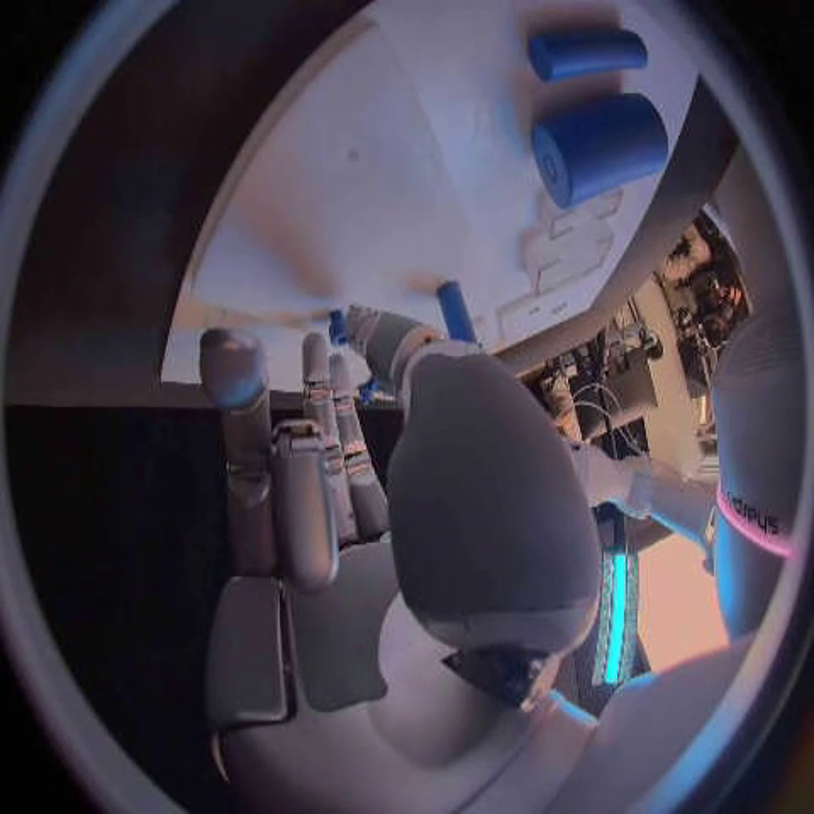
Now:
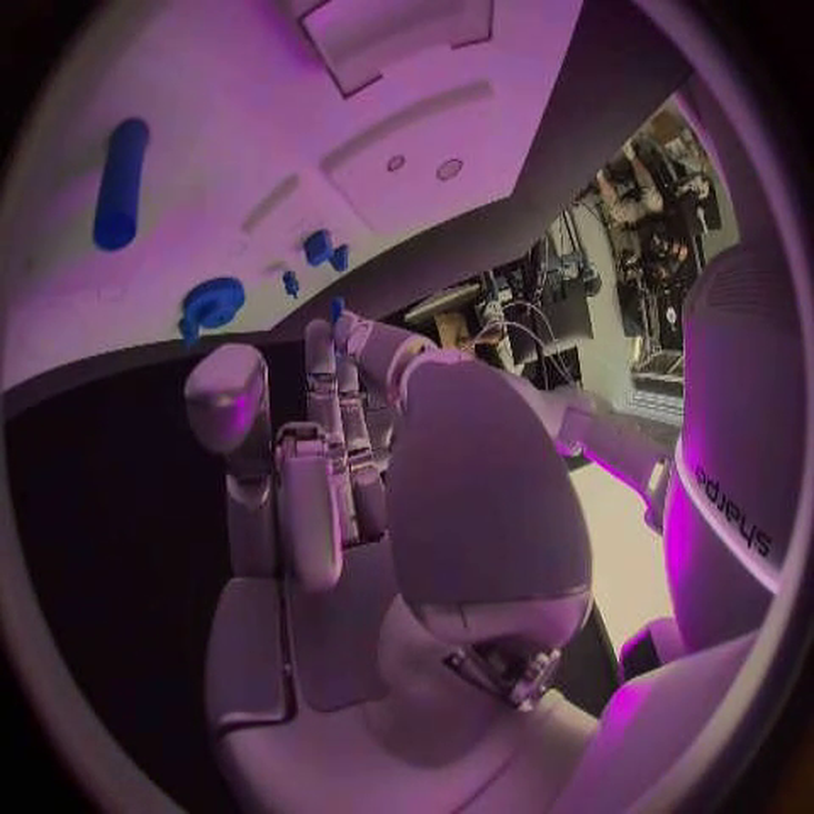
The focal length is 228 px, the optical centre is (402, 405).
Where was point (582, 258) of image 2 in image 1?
[642, 327]
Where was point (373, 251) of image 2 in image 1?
[494, 351]
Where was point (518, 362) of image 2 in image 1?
[586, 435]
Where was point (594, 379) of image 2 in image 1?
[662, 449]
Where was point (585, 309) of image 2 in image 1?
[649, 377]
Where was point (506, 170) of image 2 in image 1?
[588, 296]
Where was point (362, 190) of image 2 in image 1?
[510, 321]
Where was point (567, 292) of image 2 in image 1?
[630, 363]
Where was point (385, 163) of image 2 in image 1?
[529, 308]
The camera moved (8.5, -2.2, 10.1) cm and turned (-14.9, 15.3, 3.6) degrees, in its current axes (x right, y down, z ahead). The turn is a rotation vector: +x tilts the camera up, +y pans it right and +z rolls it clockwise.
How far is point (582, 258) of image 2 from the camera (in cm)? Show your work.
In image 1: (642, 327)
Lens distortion: too large to triangulate
Depth ≈ 96.9 cm
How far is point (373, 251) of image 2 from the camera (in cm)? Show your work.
In image 1: (494, 351)
Lens distortion: too large to triangulate
Depth ≈ 25.4 cm
